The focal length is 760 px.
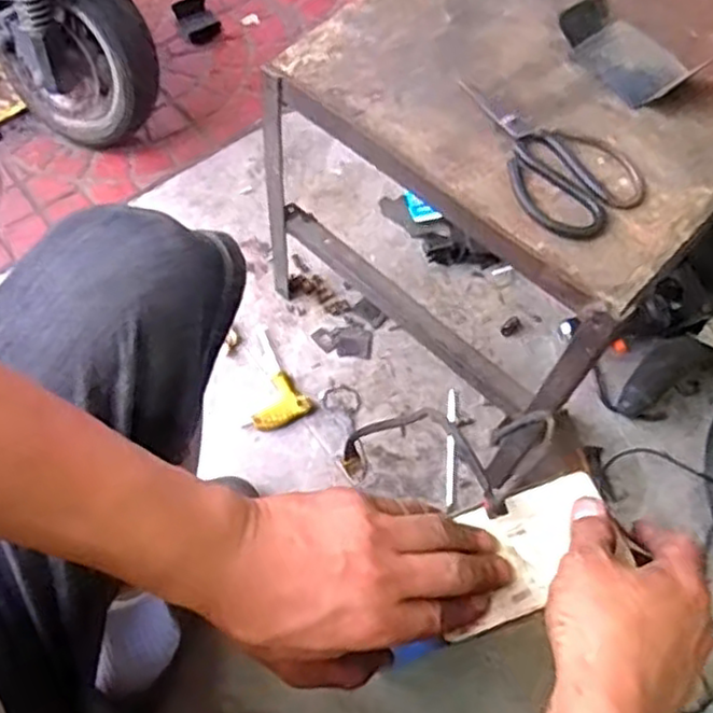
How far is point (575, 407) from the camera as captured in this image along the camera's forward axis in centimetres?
92.4

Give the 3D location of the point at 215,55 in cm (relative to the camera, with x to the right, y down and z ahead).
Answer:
(-21.6, -45.6, 115.1)

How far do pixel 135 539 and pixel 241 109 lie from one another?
85.0cm

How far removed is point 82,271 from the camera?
1.415 feet

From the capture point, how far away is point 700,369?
0.946 m

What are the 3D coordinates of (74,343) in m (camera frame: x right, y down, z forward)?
(-0.165, -0.008, 0.428)

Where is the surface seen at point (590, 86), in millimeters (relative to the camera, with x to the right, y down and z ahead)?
(185, -215, 637)

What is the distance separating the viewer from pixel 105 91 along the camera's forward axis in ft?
3.317

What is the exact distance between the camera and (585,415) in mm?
921

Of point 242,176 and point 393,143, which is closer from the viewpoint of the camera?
point 393,143

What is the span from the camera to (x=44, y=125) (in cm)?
106.9

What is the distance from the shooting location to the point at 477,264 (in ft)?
3.250

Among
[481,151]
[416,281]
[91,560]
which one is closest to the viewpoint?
[91,560]

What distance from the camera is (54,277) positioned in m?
0.434

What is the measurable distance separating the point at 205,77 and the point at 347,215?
1.102 ft

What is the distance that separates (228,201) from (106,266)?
57.9cm

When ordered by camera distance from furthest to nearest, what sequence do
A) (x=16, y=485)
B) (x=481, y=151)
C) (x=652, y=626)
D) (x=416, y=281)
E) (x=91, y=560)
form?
(x=416, y=281) → (x=481, y=151) → (x=652, y=626) → (x=91, y=560) → (x=16, y=485)

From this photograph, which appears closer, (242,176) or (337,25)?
(337,25)

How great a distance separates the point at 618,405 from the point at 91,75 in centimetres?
76.9

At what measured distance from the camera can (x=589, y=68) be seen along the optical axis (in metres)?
0.644

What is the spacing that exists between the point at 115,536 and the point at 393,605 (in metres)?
0.149

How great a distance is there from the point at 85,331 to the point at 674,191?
1.444 feet

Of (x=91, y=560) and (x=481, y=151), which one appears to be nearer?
(x=91, y=560)
